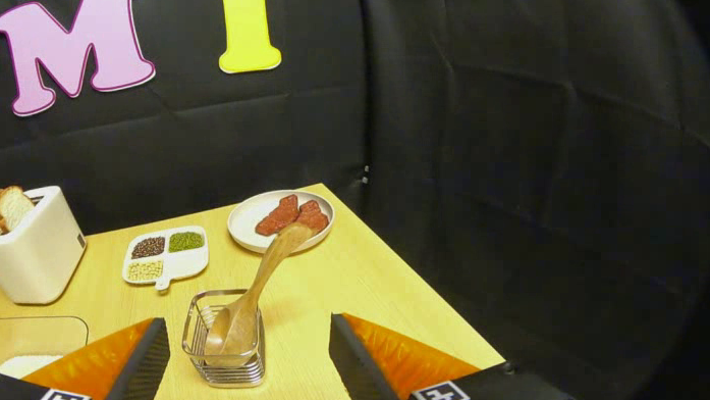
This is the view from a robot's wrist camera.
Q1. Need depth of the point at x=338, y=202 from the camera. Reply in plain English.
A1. The point at x=338, y=202 lies at roughly 27.6 inches from the camera.

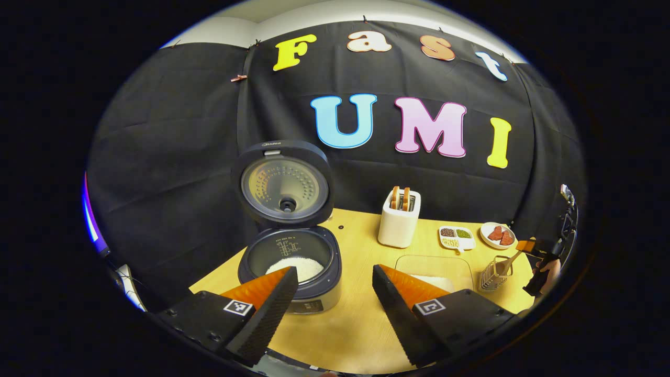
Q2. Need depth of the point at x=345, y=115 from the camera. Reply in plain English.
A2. The point at x=345, y=115 lies at roughly 28.7 inches from the camera.

